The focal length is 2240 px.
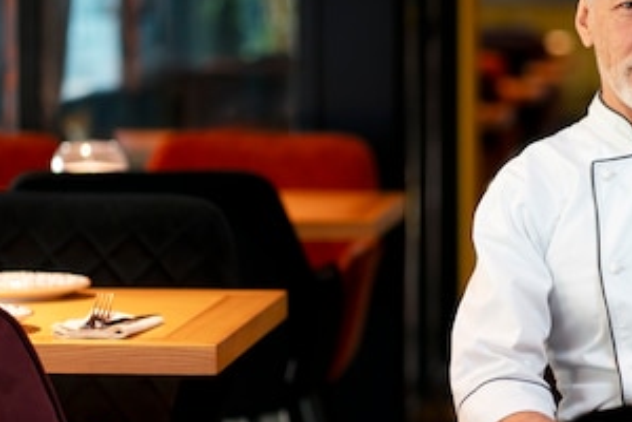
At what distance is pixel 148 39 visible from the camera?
697cm

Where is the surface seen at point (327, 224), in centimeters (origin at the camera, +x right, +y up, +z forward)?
(2, -3, 464)

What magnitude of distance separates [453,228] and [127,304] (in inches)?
172

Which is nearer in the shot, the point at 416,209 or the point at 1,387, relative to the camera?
the point at 1,387

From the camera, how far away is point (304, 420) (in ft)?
17.8

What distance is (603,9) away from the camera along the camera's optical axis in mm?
2892

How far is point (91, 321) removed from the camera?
121 inches

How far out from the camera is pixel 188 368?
2.94 meters

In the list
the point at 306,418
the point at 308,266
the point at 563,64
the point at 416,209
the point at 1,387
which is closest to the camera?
the point at 1,387

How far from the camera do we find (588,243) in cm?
281

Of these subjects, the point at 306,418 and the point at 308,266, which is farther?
the point at 306,418

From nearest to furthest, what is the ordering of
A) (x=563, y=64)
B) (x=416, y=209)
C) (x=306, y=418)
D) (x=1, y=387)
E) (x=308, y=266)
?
(x=1, y=387) → (x=308, y=266) → (x=306, y=418) → (x=416, y=209) → (x=563, y=64)

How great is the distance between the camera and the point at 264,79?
634 cm

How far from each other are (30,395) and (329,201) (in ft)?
8.31

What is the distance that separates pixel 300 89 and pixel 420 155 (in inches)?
40.4

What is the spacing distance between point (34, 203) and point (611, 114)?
3.77ft

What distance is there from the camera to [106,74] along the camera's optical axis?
269 inches

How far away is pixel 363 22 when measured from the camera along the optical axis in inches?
224

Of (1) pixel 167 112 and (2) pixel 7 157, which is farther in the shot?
(1) pixel 167 112

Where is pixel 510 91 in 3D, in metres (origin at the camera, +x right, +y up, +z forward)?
(1.07, 0.65, 12.24)

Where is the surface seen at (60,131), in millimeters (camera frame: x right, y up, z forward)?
(-737, 227, 6513)

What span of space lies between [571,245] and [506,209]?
94 millimetres

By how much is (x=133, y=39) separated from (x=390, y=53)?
1478mm
